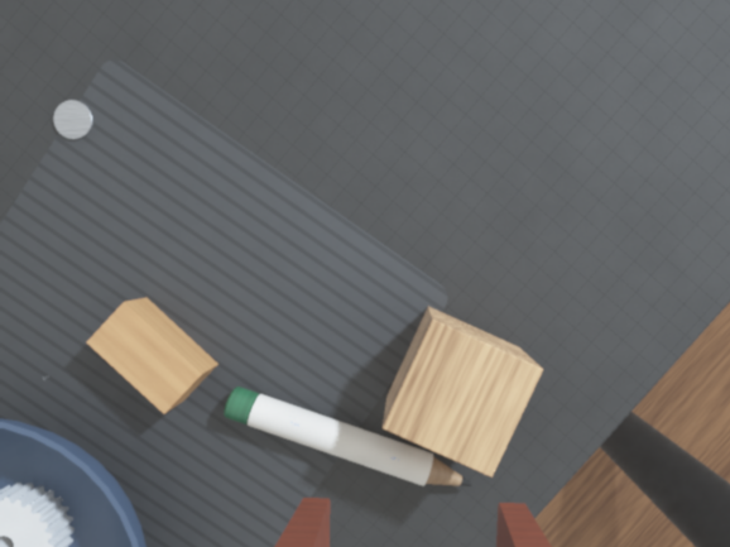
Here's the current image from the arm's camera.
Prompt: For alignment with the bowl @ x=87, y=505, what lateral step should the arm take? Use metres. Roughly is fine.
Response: 0.18 m left or so.

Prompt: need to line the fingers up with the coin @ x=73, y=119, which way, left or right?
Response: Left, that's it.

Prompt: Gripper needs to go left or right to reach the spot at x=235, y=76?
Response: Pretty sure it's left.

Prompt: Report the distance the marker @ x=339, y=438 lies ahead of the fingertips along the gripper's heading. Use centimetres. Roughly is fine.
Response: 13 cm more.

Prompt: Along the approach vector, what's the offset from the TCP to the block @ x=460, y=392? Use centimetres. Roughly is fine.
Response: That'd be 10 cm.

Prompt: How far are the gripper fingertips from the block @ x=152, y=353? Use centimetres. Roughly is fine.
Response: Distance is 18 cm.

